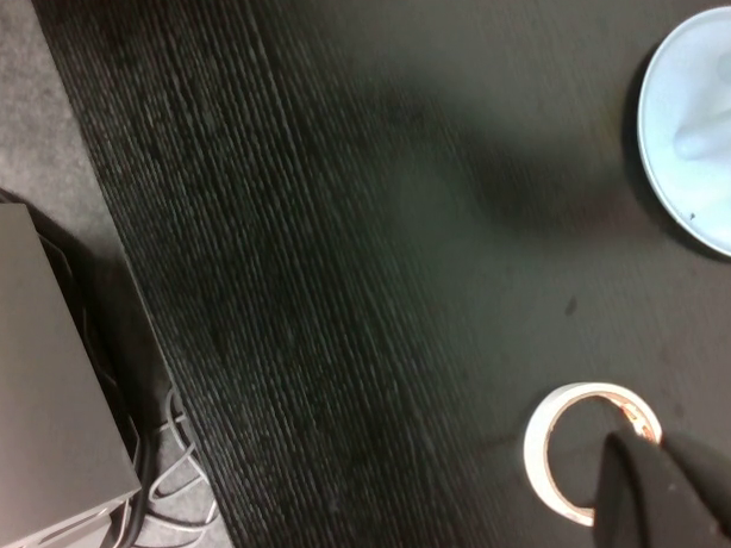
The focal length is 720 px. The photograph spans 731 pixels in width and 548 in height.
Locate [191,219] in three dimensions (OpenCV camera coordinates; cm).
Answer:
(-10.6, -3.3, 43.9)

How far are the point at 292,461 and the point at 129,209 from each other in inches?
7.18

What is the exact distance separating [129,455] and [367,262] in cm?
91.9

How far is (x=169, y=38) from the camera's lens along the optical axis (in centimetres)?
44.5

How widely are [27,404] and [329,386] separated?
71.3 centimetres

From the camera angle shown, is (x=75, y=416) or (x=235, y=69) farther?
(x=75, y=416)

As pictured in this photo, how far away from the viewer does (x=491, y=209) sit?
48.4 cm

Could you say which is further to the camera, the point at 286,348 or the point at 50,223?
the point at 50,223

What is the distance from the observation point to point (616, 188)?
1.665ft

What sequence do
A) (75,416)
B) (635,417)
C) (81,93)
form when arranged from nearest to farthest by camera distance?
(81,93) < (635,417) < (75,416)

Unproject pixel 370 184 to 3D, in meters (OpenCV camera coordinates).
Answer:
(0.003, -0.058, 0.466)

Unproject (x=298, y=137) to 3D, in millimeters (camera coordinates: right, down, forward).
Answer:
(-43, -87, 457)

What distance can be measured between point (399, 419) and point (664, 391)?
191 millimetres

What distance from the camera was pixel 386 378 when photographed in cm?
45.9

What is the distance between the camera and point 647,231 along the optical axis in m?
0.51

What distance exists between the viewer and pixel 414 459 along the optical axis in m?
0.46

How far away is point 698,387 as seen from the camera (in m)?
0.51

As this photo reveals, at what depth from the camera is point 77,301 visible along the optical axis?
4.016 feet

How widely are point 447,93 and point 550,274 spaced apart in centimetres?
14.1

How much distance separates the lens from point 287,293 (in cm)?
44.8

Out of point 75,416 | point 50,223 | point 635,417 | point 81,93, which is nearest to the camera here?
point 81,93

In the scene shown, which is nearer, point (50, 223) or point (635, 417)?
point (635, 417)

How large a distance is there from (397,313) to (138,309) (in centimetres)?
88.2
